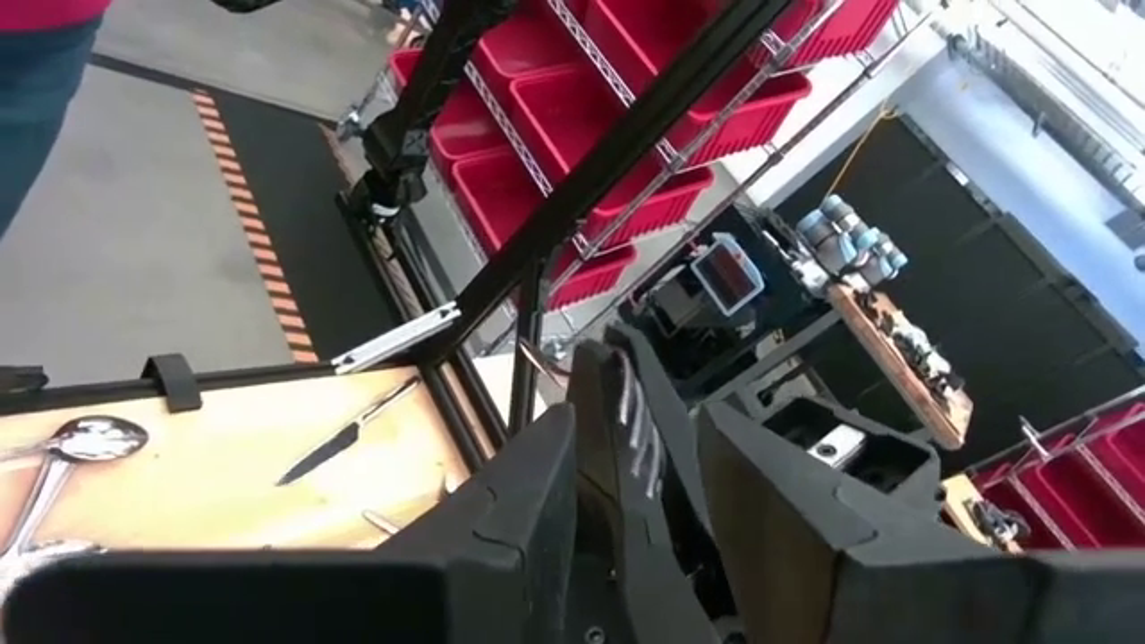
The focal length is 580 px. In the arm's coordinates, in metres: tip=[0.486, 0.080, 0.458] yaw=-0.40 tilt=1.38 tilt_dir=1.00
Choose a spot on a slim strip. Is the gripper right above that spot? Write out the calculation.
Slim strip: pixel (632, 433)
Spot straight below the gripper: below the image
Error right in the image ≈ 0.015 m
Error up in the image ≈ 0.016 m
Image right, in the arm's axes = (cos(yaw), sin(yaw)) = (cos(-0.40), sin(-0.40)) = (0.921, -0.389)
Image up, in the arm's axes = (-sin(yaw), cos(yaw)) = (0.389, 0.921)
Move = error right * image right + error up * image up = 0.015 * (0.921, -0.389) + 0.016 * (0.389, 0.921) = (0.020, 0.009) m
New position = tip + move = (0.486, 0.080) + (0.020, 0.009) = (0.506, 0.089) m
Length of the move = sqrt(0.020^2 + 0.009^2) = 0.022 m
Lined up (within 0.02 m)? 0.022 >= 0.02, so no
